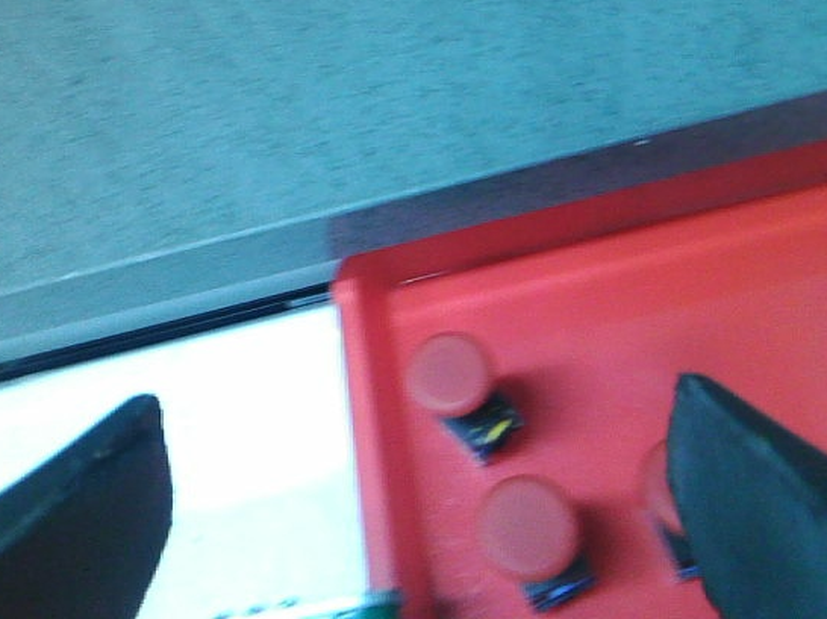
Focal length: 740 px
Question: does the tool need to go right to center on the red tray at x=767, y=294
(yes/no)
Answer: Yes.

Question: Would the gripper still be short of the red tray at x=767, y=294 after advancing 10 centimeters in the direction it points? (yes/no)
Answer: Yes.

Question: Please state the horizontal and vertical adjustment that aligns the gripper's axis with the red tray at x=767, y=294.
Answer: 17.7 centimeters to the right and 9.0 centimeters down.

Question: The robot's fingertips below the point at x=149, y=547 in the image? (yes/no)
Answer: No.

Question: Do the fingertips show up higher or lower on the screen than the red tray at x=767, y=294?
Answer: Lower.

